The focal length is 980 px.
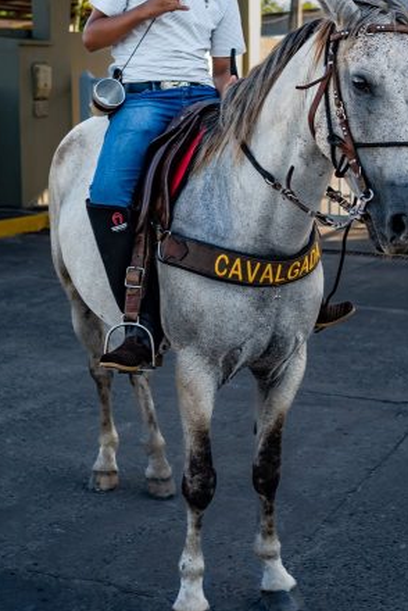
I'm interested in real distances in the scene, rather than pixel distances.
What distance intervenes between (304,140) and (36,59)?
1054cm

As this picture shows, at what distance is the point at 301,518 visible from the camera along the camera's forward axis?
14.3 feet

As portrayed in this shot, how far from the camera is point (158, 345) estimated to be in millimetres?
3725

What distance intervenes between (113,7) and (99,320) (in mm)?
1608

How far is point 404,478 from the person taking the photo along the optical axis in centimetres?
476

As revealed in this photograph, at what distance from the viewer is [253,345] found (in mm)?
3323

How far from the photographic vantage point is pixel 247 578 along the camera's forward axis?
12.6 ft

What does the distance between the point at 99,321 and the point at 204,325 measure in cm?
153

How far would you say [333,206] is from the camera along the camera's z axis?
14.3 metres

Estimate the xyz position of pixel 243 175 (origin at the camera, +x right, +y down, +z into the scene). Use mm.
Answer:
(133, -435, 3272)

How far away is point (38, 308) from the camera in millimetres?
8320

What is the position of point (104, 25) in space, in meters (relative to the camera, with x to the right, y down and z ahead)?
(-0.37, -1.04, 3.62)

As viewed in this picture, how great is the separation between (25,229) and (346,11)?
32.3ft

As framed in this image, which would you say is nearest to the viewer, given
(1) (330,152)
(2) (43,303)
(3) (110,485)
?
(1) (330,152)

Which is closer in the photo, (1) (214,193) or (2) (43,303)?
(1) (214,193)

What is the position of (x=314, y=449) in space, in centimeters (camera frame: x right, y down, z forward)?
(57, 75, 516)

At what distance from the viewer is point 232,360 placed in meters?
3.35

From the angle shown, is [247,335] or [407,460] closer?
[247,335]

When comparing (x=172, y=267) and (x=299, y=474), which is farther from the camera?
(x=299, y=474)

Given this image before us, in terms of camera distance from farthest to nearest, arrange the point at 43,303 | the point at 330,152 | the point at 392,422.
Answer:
the point at 43,303 > the point at 392,422 > the point at 330,152

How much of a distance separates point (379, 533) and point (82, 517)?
4.23ft

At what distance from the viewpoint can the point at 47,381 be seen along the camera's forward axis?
20.8ft

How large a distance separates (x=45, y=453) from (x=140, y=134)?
2137 millimetres
